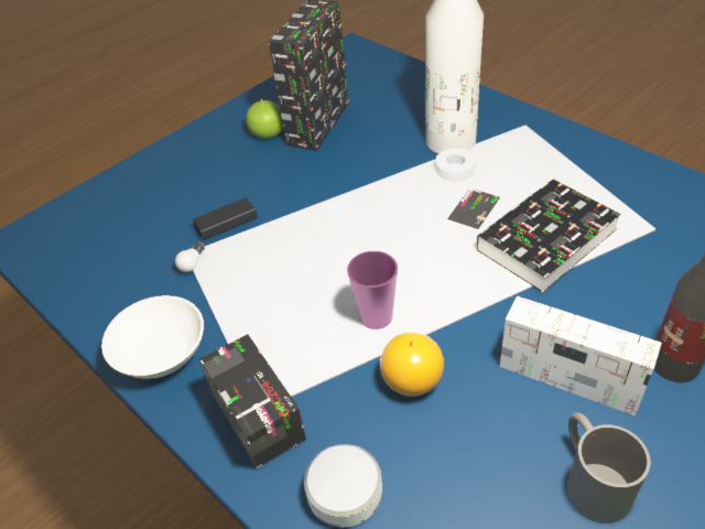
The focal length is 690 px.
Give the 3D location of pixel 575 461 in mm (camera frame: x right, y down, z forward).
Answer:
(232, 205, 719)

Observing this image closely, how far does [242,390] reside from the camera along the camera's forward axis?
0.801 m

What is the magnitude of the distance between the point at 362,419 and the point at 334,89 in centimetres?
65.2

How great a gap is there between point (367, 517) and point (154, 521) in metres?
0.819

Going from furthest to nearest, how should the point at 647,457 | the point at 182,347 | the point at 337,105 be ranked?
the point at 337,105, the point at 182,347, the point at 647,457

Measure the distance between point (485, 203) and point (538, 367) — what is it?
339 mm

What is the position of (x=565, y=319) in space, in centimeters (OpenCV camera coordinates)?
(25.0, 6.4, 80.8)

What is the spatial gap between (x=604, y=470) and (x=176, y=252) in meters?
0.682

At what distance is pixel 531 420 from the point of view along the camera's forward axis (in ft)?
2.714

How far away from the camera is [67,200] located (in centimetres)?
119.4

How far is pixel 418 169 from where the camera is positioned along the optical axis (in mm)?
1177

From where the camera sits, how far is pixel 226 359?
2.736ft

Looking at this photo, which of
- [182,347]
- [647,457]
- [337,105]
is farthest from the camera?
[337,105]

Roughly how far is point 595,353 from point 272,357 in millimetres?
406

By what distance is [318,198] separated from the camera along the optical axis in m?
1.146

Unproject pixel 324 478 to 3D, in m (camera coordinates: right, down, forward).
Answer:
(-0.031, 0.234, 0.757)

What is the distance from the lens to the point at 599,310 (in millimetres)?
937

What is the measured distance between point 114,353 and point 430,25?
66.1 centimetres

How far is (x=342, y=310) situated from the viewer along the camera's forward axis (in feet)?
3.177

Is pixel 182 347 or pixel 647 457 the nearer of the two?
pixel 647 457

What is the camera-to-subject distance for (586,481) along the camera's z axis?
2.295 feet
